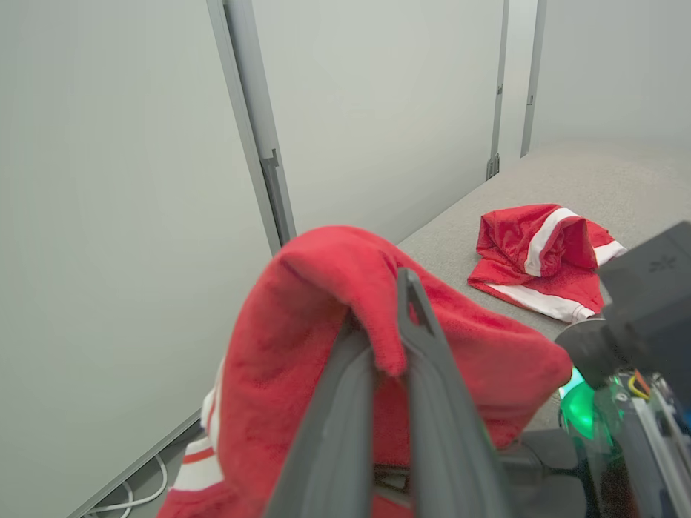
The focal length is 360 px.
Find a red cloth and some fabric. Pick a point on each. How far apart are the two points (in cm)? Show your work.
Red cloth: pixel (330, 271), depth ≈ 8.0 cm
Fabric: pixel (544, 249), depth ≈ 43.9 cm
Difference in the image plane ≈ 19.1 cm
Depth difference = 43.9 - 8.0 = 35.9 cm
Total distance = √(difference in the image plane² + depth difference²) = √(19.1² + 35.9²) = 40.7 cm
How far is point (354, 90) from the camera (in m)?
0.806
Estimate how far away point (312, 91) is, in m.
0.719
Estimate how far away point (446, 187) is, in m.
1.284
